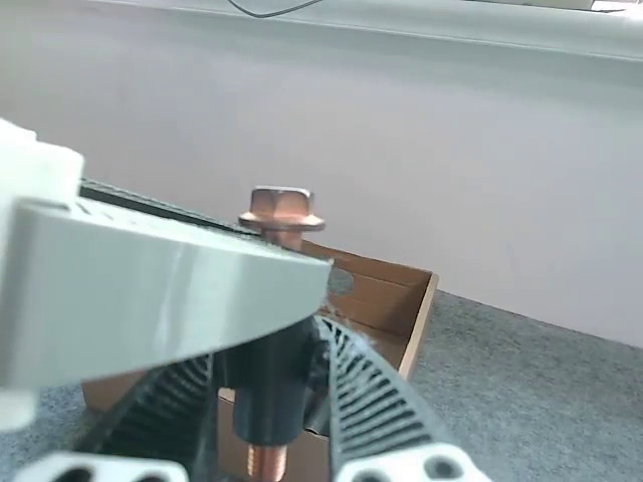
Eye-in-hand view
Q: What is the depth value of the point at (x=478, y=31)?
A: 0.366 m
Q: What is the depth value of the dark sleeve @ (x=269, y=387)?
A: 0.111 m
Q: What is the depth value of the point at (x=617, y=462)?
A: 0.301 m
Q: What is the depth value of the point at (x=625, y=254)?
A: 0.403 m
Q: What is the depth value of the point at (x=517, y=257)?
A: 0.442 m
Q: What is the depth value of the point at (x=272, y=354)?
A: 0.108 m
